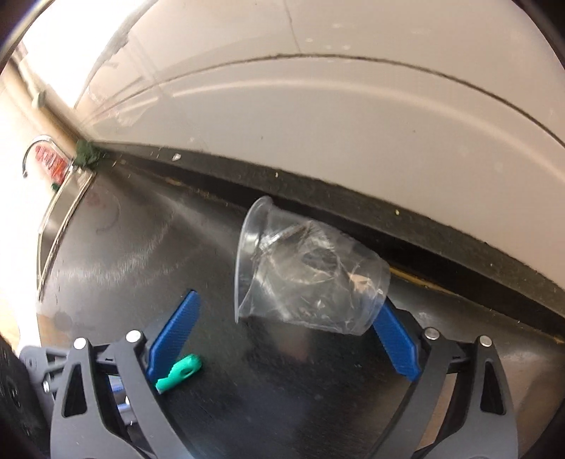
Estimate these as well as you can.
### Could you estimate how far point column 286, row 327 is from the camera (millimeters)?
130 mm.

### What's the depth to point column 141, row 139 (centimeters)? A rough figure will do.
21 cm.

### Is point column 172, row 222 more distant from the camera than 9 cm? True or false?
True.

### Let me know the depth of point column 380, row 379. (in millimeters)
99 mm.

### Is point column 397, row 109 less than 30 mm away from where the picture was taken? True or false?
False.

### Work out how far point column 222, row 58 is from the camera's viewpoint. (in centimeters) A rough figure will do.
7 cm.

